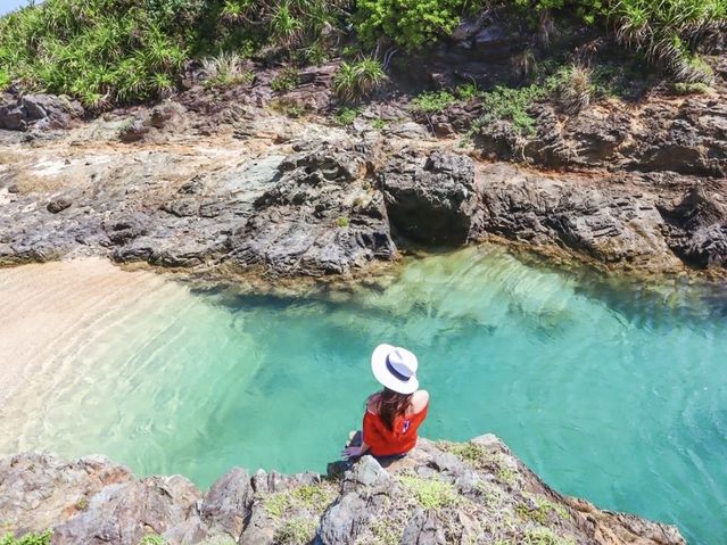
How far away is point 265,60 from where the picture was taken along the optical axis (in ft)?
49.1

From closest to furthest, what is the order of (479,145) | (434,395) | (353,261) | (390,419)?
(390,419), (434,395), (353,261), (479,145)

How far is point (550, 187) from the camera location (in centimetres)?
1069

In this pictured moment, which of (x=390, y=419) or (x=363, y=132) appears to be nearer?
(x=390, y=419)

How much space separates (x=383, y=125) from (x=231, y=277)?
17.1 feet

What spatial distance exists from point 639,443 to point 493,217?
17.0 ft

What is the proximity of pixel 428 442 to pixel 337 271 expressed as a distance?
4.58m

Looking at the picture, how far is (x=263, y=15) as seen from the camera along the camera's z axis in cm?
1536

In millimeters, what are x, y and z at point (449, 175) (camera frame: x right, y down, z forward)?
(1465, -1639, 9978)

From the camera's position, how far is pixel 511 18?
42.1 ft

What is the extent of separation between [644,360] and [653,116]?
5.56 meters

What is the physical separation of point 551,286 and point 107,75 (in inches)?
492

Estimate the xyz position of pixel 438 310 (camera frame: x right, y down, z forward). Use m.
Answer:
(1.11, 0.56, 8.73)

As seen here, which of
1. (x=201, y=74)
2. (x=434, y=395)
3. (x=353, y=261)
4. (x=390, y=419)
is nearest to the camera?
(x=390, y=419)

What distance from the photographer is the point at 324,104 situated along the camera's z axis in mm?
13726

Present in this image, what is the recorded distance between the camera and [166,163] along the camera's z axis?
484 inches

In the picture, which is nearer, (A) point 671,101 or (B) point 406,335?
(B) point 406,335

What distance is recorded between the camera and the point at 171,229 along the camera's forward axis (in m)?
10.6

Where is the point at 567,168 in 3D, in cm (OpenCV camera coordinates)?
(384, -195, 1109)

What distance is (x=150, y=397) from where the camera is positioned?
720 centimetres

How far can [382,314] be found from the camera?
28.4 feet

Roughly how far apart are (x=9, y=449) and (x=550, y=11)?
40.6 ft

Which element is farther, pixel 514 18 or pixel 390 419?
pixel 514 18
